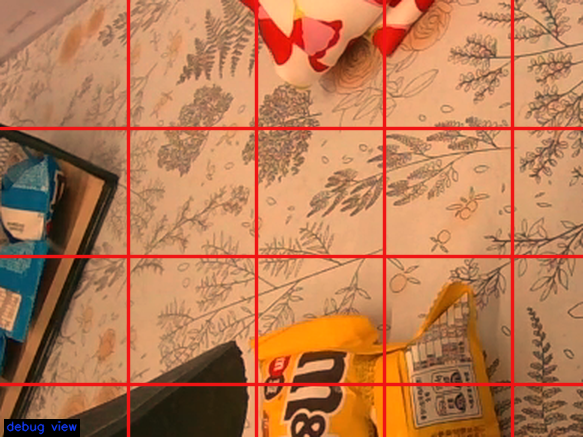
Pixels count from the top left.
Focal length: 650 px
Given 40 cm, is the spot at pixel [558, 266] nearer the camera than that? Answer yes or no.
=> yes
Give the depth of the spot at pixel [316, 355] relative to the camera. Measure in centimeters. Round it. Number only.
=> 26
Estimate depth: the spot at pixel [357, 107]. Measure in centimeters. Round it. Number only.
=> 32
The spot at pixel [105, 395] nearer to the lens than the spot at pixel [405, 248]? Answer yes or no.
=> no
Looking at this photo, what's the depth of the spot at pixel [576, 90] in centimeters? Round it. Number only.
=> 23
